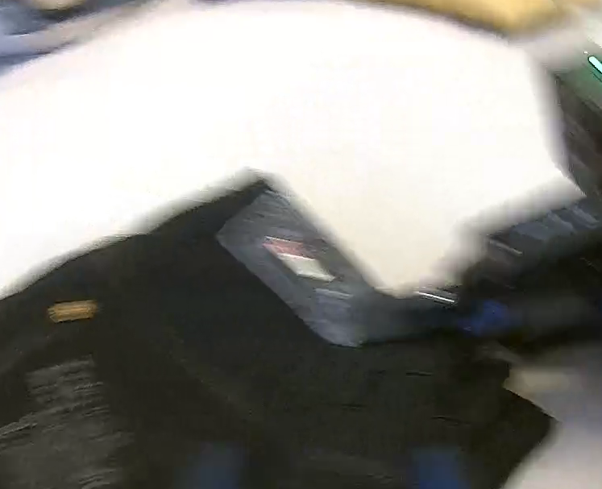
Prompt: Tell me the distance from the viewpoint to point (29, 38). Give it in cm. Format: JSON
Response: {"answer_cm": 73.3}

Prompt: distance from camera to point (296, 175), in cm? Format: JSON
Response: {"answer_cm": 35.1}

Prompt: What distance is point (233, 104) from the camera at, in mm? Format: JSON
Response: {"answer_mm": 466}

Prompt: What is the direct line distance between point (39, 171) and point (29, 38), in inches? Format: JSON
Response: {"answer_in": 20.6}

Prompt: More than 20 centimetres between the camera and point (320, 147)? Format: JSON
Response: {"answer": true}

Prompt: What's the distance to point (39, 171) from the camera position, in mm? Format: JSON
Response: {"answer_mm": 397}

